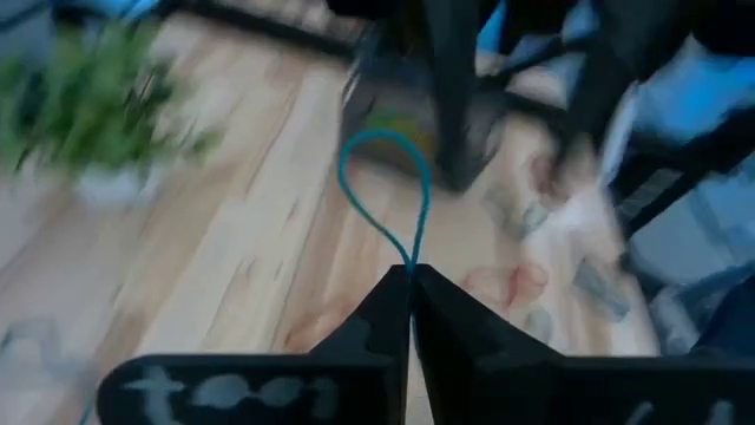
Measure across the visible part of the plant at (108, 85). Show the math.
True size ≈ 11.3 cm
Edges: (108, 25), (108, 170)
Size in pixels = 170 - 25 = 145 px
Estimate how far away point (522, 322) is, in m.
0.399
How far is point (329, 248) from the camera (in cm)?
40.1
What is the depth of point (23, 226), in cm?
33.9
